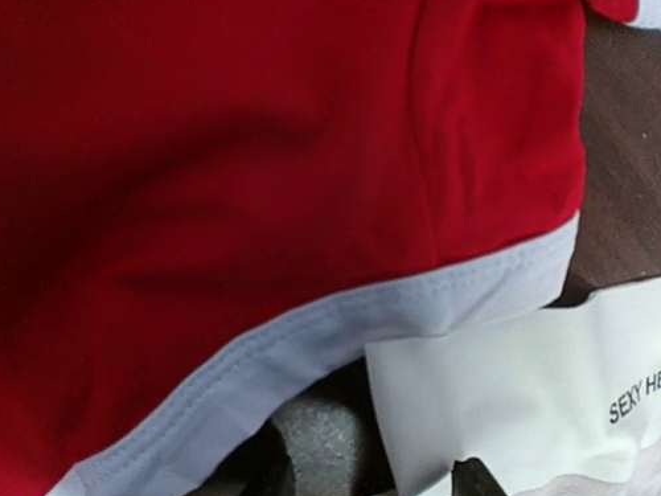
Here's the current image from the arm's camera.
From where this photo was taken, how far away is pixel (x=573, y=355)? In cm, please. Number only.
10.7
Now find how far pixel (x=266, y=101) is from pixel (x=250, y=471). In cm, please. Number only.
8.2
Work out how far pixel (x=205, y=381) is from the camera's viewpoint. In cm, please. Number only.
7.6
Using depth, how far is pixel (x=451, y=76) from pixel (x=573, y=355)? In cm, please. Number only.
8.4
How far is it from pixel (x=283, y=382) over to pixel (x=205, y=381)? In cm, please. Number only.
1.6
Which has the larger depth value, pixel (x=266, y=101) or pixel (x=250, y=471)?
pixel (x=250, y=471)
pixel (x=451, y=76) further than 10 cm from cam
no
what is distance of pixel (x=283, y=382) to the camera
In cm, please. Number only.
8.5
